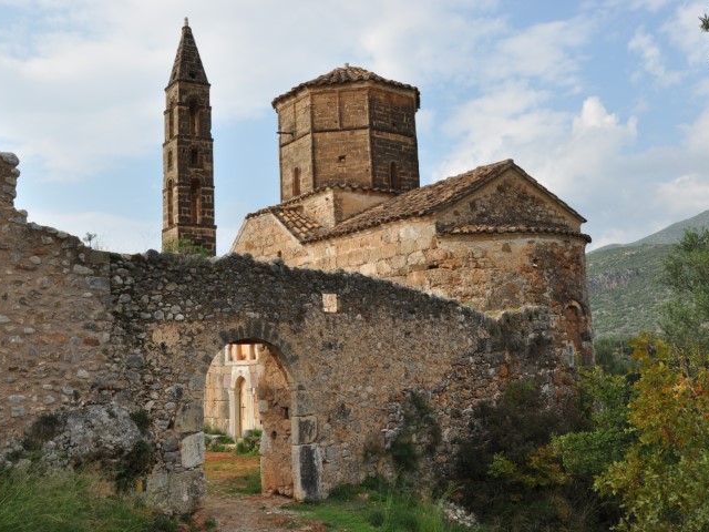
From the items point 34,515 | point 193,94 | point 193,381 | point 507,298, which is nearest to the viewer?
point 34,515

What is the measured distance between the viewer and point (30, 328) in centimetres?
724

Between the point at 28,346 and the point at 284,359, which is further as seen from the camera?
the point at 284,359

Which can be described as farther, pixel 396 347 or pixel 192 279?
pixel 396 347

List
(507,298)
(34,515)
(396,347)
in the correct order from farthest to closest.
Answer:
(507,298)
(396,347)
(34,515)

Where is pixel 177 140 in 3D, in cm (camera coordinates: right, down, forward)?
(-472, -336, 1962)

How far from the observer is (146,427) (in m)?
7.74

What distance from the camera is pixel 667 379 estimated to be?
7.42m

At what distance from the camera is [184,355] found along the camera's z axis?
8.14 metres

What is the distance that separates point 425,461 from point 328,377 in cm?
208

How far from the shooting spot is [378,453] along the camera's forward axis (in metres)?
9.80

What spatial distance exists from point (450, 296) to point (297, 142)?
717 cm

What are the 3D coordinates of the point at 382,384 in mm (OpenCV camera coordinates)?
(386, 1610, 10039)

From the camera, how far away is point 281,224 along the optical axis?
16.7 meters

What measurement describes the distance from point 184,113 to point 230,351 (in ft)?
23.1

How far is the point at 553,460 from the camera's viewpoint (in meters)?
10.2

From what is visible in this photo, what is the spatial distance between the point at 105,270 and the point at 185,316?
1.01 meters

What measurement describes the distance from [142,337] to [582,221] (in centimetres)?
1023

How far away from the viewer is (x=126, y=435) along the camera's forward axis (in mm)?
7510

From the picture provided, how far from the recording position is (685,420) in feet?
23.7

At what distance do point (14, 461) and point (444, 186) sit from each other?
387 inches

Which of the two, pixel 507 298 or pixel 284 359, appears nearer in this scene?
pixel 284 359

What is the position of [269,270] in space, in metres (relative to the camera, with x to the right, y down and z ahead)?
(-1.03, 0.06, 8.96)
